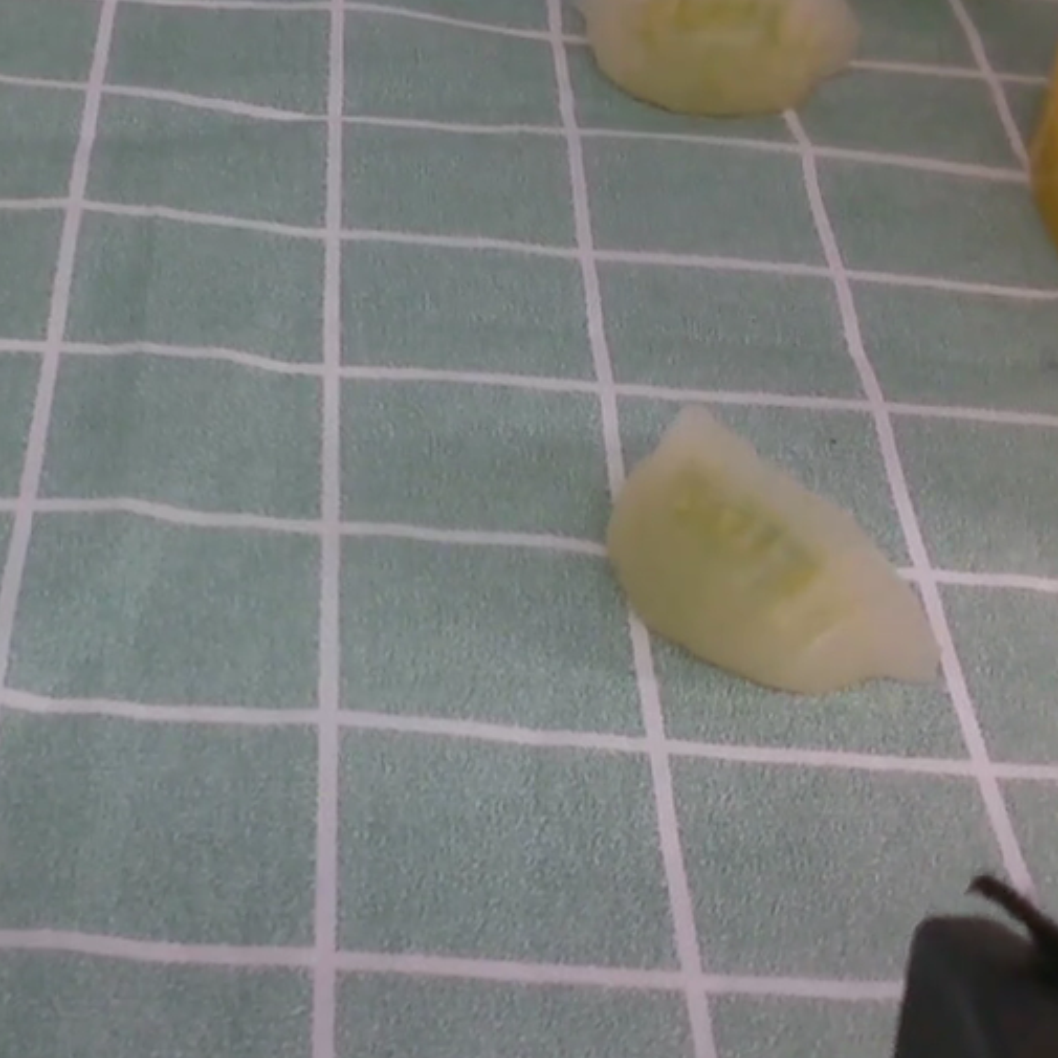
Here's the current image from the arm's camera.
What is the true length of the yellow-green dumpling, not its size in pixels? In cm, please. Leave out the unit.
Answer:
5.2
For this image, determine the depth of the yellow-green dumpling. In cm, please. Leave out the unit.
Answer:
29.3
